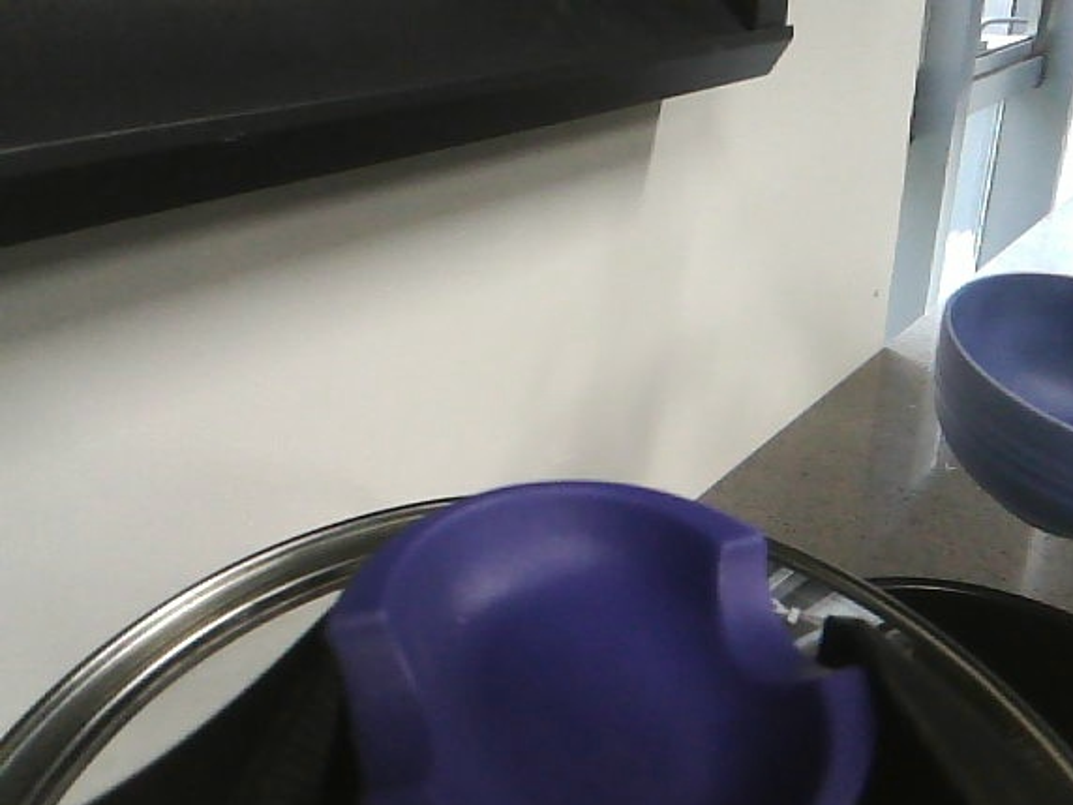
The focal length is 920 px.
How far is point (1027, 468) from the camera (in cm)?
34.4
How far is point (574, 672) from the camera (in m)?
0.10
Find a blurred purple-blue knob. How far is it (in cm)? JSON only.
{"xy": [601, 685], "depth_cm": 9.9}
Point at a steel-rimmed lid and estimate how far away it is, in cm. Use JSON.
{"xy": [169, 629], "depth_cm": 16.5}
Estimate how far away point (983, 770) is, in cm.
8.4
